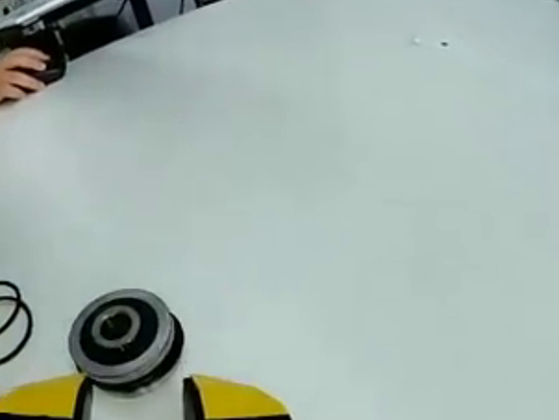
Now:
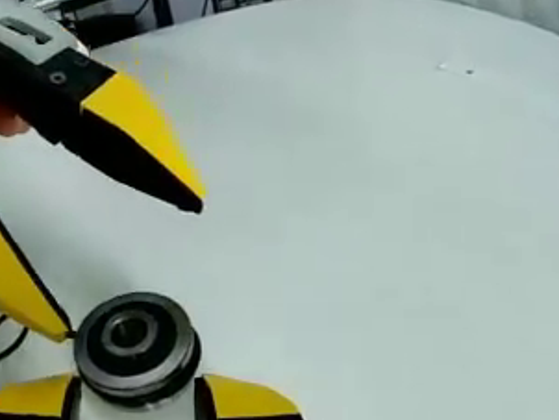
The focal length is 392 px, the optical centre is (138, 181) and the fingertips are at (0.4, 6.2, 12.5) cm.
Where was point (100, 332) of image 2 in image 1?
[90, 327]
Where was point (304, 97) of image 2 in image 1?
[279, 87]
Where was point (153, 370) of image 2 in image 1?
[139, 358]
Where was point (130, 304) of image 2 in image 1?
[116, 301]
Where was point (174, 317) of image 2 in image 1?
[156, 309]
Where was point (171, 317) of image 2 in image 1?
[153, 309]
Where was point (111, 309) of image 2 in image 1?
[99, 307]
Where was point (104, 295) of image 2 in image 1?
[92, 294]
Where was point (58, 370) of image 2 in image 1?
[62, 371]
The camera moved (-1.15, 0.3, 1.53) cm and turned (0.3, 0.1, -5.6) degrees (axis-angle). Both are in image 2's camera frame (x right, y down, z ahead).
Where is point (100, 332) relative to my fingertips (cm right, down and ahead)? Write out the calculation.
In image 1: (90, 327)
Lens distortion: too large to triangulate
Depth by eye ~ 13.2 cm
Right of the camera ~ -1.4 cm
Down from the camera ~ 5.4 cm
Offset = (right, down, depth) - fingertips = (-1.4, 5.4, 13.2) - (0.4, 6.2, 12.5) = (-1.8, -0.8, 0.7) cm
Would the fingertips close on that exact spot? maybe
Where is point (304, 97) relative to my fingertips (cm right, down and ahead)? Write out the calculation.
In image 1: (279, 87)
Lens distortion: too large to triangulate
Depth by eye ~ 30.4 cm
Right of the camera ~ 14.0 cm
Down from the camera ~ -7.1 cm
Offset = (right, down, depth) - fingertips = (14.0, -7.1, 30.4) - (0.4, 6.2, 12.5) = (13.6, -13.3, 17.9) cm
Would the fingertips close on that exact spot? no
